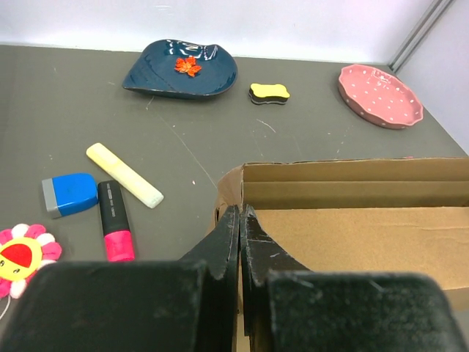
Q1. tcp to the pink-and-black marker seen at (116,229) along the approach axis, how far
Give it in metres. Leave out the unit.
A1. 0.074

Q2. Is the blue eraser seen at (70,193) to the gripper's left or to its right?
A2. left

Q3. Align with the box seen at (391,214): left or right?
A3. right

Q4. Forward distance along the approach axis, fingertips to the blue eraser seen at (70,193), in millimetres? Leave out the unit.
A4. 106

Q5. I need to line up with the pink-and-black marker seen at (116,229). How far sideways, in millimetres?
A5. left: 135

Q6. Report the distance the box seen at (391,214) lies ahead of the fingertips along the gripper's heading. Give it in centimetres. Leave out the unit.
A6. 2.9

